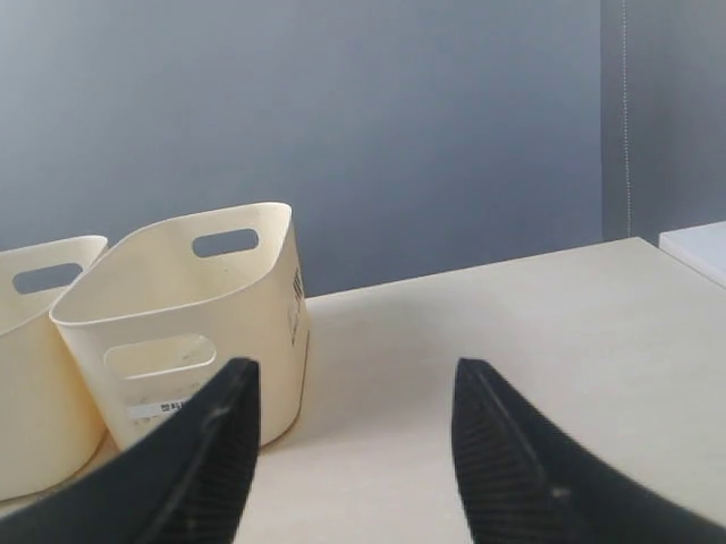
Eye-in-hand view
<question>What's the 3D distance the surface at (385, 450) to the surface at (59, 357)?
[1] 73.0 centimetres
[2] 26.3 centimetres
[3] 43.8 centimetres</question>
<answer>[2]</answer>
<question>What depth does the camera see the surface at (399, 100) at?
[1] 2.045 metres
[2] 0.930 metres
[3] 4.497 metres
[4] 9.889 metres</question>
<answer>[2]</answer>
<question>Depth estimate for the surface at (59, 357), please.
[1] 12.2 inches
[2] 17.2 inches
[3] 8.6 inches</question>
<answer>[2]</answer>
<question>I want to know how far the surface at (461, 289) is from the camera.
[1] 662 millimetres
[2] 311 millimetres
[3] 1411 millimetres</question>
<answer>[1]</answer>
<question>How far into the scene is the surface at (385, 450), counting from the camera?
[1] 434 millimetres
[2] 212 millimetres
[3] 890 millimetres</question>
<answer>[1]</answer>
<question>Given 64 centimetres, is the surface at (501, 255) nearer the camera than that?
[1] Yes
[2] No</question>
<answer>[2]</answer>
